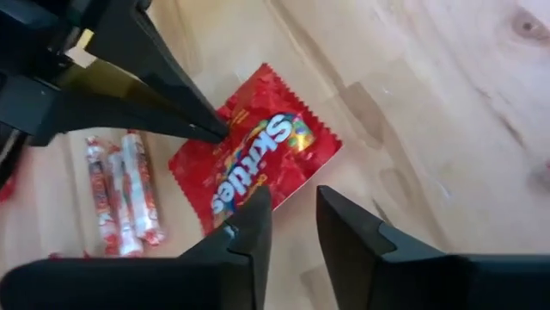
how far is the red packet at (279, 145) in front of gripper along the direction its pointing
Still 3.3cm.

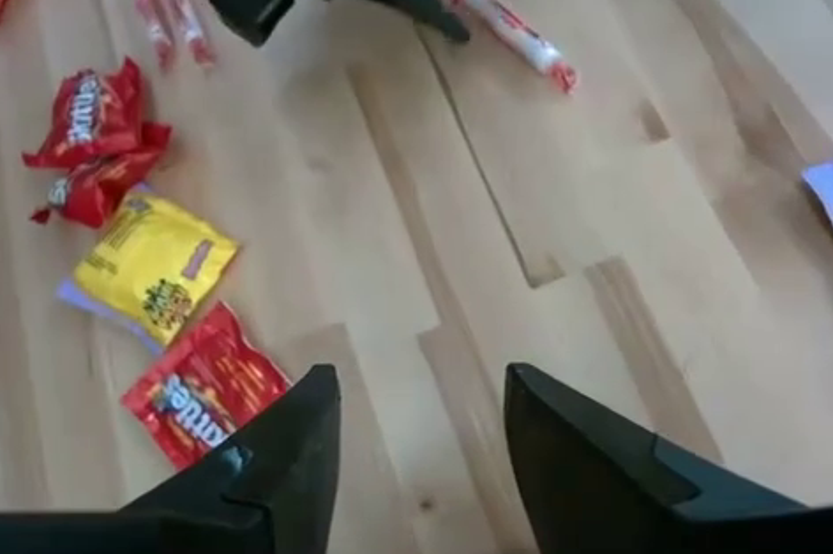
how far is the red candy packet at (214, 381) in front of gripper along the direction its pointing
Still 15.3cm.

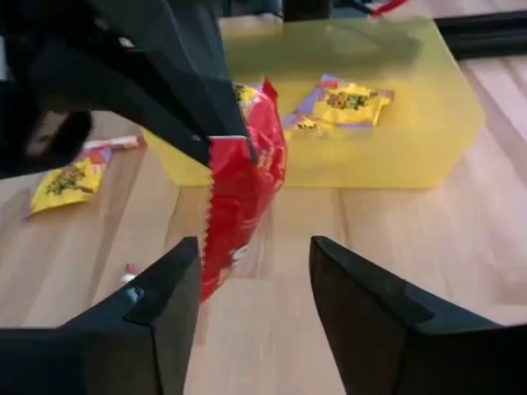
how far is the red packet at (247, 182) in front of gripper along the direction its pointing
Still 1.3cm.

